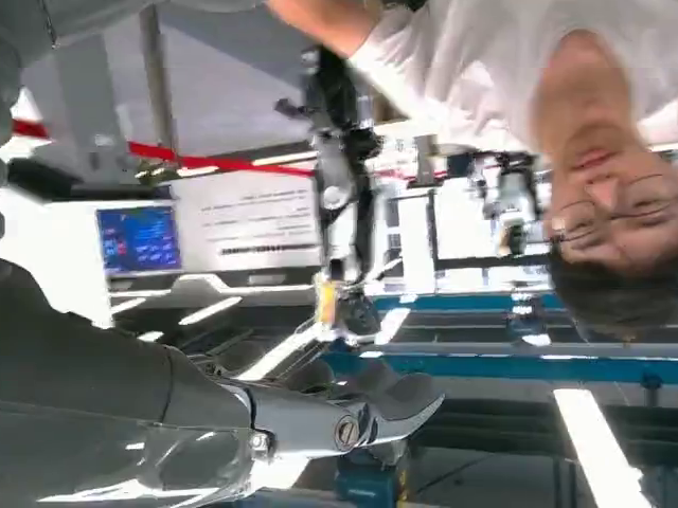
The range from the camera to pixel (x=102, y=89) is 1.08 metres.
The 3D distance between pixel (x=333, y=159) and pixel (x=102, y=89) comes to 0.66 metres.
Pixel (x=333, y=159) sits 1.41 metres from the camera.
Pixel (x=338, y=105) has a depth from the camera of 1.47 metres.
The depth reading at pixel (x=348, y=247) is 1.46 metres.
